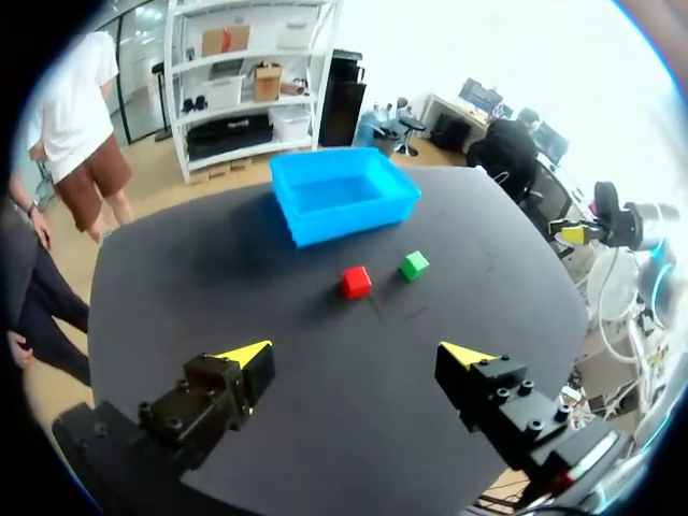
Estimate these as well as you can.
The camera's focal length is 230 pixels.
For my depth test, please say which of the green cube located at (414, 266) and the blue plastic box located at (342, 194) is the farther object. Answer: the blue plastic box
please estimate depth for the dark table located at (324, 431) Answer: about 8.1 in
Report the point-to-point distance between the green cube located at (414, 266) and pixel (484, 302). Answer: about 6.3 in
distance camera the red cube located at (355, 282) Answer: about 11.6 in
